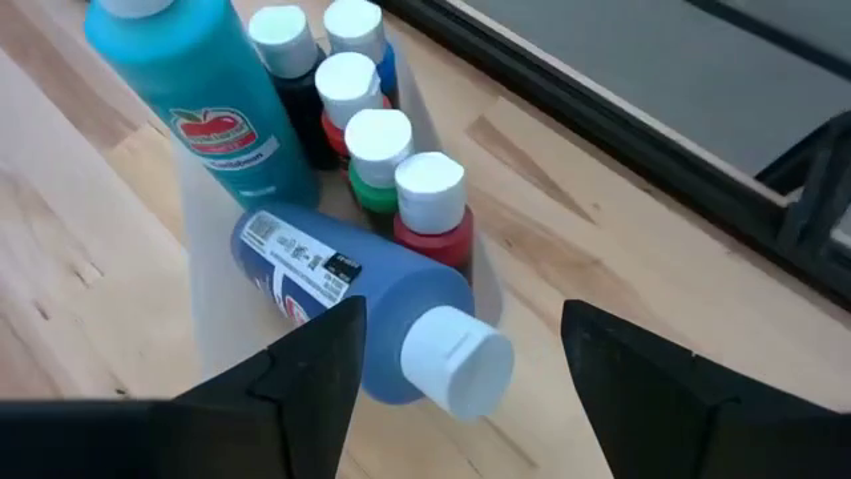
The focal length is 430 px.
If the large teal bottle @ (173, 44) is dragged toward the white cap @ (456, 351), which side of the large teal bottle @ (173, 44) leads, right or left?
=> Right.
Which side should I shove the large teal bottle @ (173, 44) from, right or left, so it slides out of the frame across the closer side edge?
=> Right.
